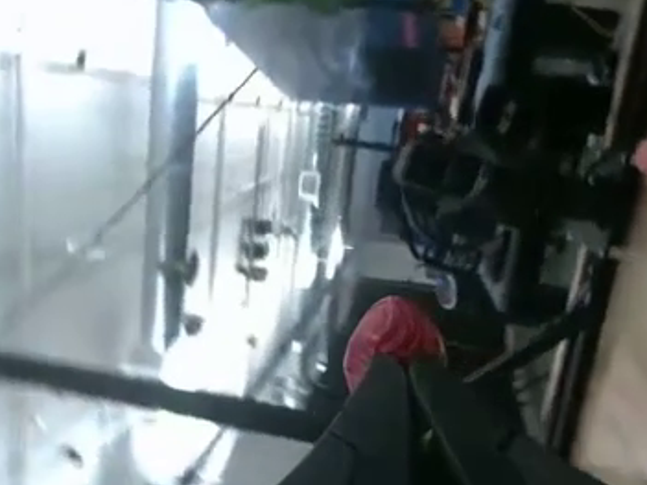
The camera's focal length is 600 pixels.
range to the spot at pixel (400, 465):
6 centimeters.
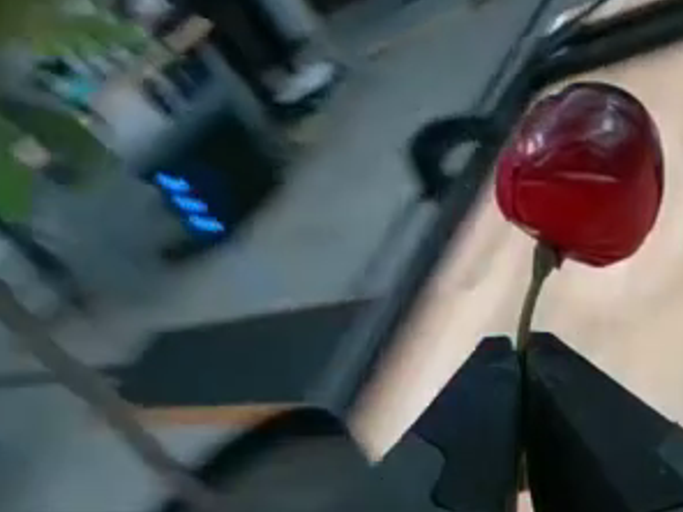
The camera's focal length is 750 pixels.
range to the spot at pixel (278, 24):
451 centimeters.
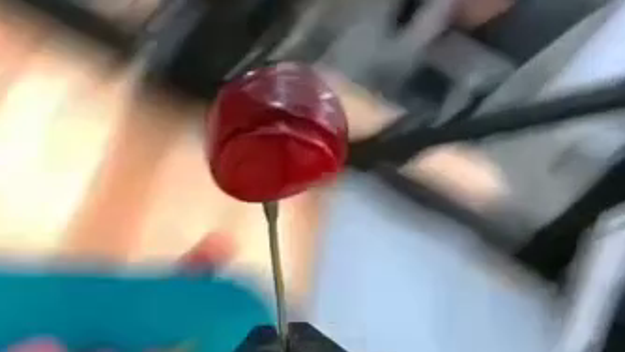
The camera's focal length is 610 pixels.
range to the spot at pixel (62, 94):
42 centimeters.
